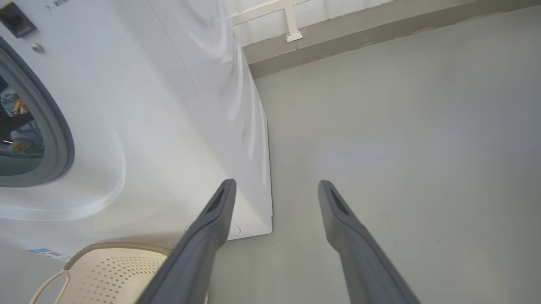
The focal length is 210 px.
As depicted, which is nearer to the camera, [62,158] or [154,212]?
[62,158]

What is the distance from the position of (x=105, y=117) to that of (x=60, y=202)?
0.26m

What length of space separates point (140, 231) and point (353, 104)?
0.64 metres

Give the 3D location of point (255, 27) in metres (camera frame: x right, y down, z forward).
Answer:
(-0.066, -0.544, 0.879)

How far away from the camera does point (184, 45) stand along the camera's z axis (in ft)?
0.71

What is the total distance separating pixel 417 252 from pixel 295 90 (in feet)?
2.00

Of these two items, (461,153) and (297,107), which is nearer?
(461,153)

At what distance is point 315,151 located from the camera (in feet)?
1.82

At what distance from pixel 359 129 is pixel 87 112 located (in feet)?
1.85

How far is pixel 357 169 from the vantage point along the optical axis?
0.48m

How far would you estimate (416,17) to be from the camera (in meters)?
0.73

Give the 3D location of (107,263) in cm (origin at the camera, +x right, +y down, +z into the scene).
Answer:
(-35.1, 24.2, 42.3)

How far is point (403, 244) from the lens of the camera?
1.162 feet

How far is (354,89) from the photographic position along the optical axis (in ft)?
2.19

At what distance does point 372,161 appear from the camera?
48.4cm

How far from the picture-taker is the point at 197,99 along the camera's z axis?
0.737 ft

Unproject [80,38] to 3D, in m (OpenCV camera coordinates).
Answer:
(-0.146, -0.087, 0.148)

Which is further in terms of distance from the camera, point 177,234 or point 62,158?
point 177,234

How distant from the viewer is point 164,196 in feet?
0.99

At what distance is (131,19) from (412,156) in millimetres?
542

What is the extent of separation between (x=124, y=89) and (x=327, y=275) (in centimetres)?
40.4

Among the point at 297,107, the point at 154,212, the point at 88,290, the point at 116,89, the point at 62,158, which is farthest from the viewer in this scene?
the point at 297,107

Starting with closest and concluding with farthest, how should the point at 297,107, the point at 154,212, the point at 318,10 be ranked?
the point at 154,212 < the point at 297,107 < the point at 318,10
